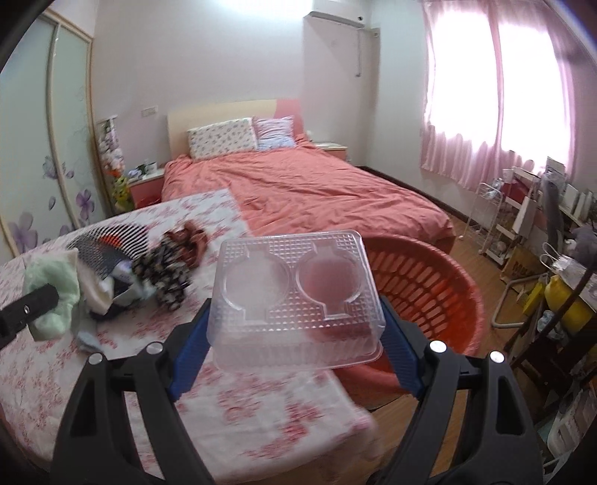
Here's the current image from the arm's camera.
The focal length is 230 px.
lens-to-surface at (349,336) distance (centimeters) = 8.8
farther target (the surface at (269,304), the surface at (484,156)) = surface at (484,156)
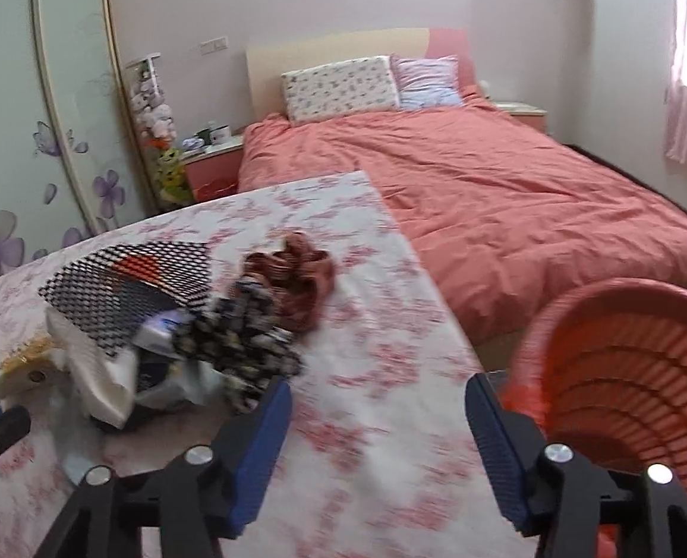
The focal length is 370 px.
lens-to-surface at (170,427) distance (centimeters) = 21.0
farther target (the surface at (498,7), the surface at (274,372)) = surface at (498,7)
